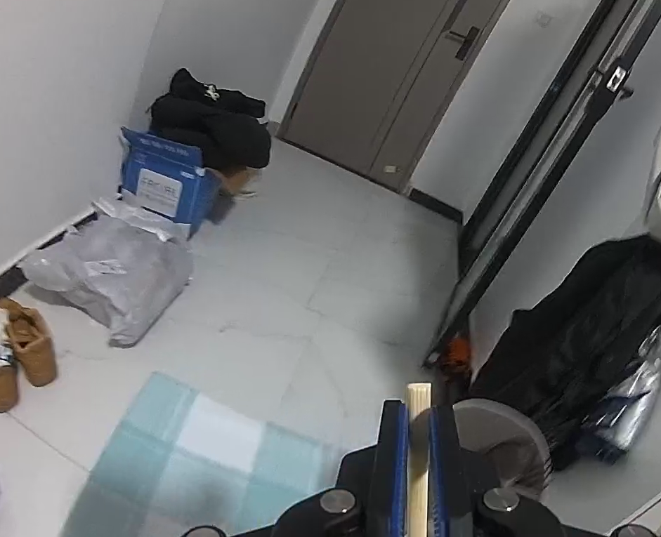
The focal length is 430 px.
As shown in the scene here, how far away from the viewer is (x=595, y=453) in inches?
18.93

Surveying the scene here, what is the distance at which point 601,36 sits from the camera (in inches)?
59.75

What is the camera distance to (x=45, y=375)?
751 millimetres

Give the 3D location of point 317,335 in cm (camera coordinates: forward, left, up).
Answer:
(124.0, 3.8, -19.0)

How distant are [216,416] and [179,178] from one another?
3.304ft

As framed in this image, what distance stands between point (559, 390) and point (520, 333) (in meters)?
0.200

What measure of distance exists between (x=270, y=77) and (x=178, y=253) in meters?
1.421

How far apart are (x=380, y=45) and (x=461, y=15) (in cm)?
48.6

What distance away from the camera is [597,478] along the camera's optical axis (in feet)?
1.665

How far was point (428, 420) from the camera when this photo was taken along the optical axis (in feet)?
0.363

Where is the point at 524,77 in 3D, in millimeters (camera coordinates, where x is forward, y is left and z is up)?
(2069, -1017, 1096)

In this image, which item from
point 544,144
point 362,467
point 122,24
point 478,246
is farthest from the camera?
point 478,246

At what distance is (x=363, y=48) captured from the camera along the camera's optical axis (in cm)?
225.8

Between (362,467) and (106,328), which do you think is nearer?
(362,467)

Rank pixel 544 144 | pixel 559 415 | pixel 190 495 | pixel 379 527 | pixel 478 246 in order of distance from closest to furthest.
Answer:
pixel 379 527 < pixel 190 495 < pixel 559 415 < pixel 544 144 < pixel 478 246

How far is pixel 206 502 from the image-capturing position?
0.321 metres

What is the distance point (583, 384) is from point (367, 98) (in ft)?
7.224

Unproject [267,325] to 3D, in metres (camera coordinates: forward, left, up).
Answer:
(1.193, 0.178, -0.154)

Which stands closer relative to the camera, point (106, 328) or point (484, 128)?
point (106, 328)

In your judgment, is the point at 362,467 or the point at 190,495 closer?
the point at 362,467

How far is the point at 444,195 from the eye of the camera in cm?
251.5

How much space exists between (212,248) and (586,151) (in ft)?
3.867

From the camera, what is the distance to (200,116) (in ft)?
3.771
